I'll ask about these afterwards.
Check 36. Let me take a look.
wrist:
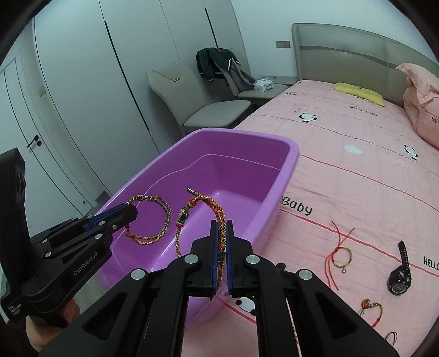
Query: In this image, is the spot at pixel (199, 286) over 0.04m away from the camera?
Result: Yes
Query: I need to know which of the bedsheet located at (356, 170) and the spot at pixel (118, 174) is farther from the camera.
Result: The spot at pixel (118, 174)
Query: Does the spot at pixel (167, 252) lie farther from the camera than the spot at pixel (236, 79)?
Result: No
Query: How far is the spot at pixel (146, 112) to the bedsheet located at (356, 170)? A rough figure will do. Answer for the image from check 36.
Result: 1.28m
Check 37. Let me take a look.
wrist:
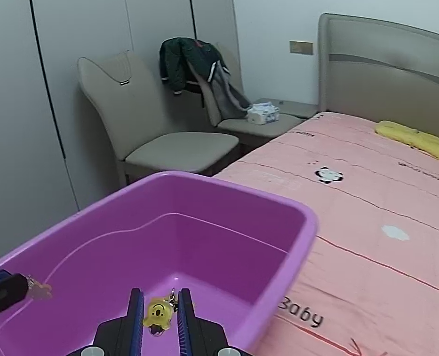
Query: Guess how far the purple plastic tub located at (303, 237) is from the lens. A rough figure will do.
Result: 0.28m
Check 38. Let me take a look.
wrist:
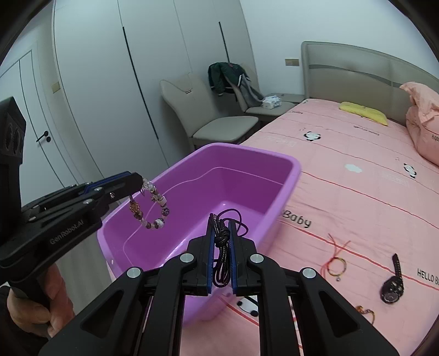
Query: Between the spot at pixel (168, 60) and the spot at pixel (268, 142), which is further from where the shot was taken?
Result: The spot at pixel (168, 60)
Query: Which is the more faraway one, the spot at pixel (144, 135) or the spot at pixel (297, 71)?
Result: The spot at pixel (297, 71)
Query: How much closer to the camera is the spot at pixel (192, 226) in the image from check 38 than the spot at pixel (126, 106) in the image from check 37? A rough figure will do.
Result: 0.73m
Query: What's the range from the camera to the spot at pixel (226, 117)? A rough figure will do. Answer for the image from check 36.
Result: 0.95m
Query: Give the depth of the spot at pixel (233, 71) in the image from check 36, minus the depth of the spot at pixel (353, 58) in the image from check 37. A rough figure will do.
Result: -0.32m
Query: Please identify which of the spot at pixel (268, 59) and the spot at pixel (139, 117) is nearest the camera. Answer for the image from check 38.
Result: The spot at pixel (139, 117)
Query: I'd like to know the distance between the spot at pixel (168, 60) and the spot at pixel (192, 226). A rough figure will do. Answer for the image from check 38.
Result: 1.27m
